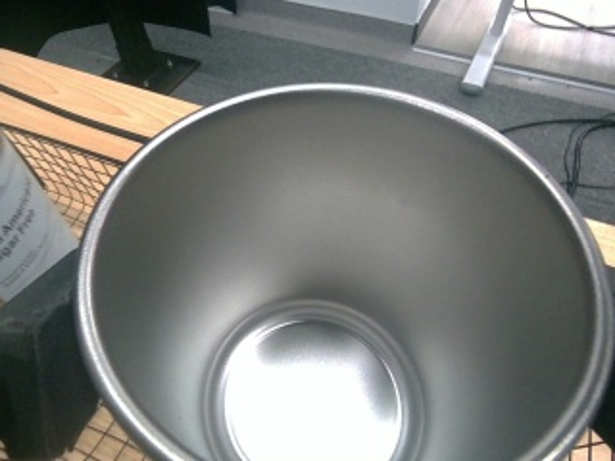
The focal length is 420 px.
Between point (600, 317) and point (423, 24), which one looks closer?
point (600, 317)

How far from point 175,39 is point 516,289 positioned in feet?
5.987

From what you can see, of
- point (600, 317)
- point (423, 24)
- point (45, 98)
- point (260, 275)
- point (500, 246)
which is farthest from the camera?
point (423, 24)

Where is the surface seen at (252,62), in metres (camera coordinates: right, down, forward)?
(-0.203, -0.617, 1.519)

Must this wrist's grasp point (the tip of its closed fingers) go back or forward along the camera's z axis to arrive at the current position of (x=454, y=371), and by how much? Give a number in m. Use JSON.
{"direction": "back", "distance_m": 0.019}

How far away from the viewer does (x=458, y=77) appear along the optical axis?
1.444 metres

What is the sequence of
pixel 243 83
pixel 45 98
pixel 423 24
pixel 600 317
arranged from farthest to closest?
pixel 423 24, pixel 243 83, pixel 45 98, pixel 600 317

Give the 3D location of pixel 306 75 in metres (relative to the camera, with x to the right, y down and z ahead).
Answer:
(-0.006, -0.542, 1.463)

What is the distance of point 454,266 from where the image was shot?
95 mm

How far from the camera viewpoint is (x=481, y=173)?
0.086 meters

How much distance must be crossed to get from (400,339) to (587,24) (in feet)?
6.736

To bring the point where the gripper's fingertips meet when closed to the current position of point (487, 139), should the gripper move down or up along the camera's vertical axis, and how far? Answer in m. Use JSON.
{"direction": "up", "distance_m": 0.024}

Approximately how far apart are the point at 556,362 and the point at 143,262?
0.075m

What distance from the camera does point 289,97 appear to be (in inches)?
3.49

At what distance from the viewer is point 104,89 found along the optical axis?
0.410 meters

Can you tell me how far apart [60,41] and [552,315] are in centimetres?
201.3

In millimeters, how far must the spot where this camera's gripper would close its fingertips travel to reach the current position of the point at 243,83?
1449

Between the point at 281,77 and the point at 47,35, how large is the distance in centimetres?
73.5

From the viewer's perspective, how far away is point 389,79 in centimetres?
144.2

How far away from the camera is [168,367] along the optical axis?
0.279ft

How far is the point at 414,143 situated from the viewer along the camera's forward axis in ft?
0.300

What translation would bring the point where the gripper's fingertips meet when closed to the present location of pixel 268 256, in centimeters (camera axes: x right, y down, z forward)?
(-1.2, 0.0, -0.7)

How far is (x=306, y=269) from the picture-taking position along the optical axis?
0.111 meters

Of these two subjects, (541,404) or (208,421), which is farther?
(208,421)

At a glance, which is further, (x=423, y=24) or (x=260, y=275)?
(x=423, y=24)

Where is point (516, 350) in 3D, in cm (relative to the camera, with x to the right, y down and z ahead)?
(3.9, 2.3, 8.1)

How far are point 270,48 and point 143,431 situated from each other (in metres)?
1.685
